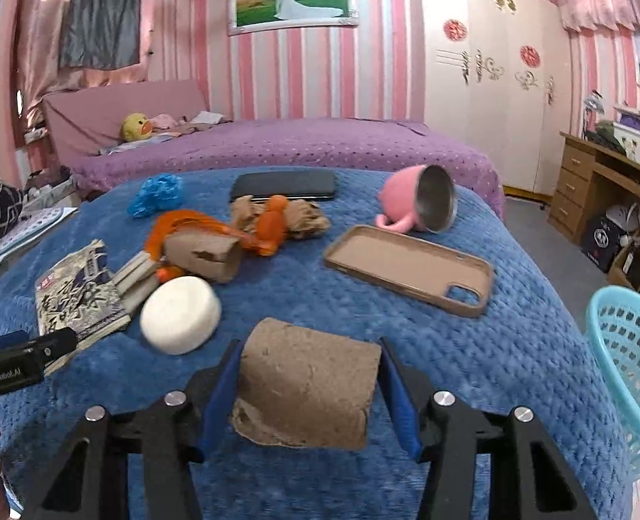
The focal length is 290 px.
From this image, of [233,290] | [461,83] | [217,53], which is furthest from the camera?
[217,53]

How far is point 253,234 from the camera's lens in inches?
11.99

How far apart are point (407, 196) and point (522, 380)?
20.8 centimetres

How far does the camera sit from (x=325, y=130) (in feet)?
4.520

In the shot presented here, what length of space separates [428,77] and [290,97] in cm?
143.1

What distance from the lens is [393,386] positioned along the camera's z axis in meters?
0.091

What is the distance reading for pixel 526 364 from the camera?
148mm

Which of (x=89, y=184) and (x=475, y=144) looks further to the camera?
(x=475, y=144)

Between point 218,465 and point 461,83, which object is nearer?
point 218,465

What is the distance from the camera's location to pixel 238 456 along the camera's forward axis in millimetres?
112

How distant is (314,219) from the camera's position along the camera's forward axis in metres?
0.289

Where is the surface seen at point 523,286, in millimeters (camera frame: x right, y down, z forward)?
(195, 24, 222)

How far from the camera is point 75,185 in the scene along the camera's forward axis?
3.578ft

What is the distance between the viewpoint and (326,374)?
10.1 centimetres

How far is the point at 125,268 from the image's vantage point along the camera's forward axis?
20.9cm

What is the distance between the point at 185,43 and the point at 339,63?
1706 mm

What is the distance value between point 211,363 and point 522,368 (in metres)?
0.204

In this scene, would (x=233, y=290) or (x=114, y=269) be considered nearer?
(x=233, y=290)

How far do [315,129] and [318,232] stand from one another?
1336 mm

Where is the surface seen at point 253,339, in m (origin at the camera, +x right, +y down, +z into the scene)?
(-0.028, 0.033, 0.115)

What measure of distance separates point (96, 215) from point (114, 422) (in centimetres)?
47.5

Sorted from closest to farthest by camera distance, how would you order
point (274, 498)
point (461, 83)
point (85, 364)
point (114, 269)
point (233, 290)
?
point (274, 498), point (85, 364), point (233, 290), point (114, 269), point (461, 83)

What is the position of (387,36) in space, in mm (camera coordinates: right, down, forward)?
(694, -2240, 2162)
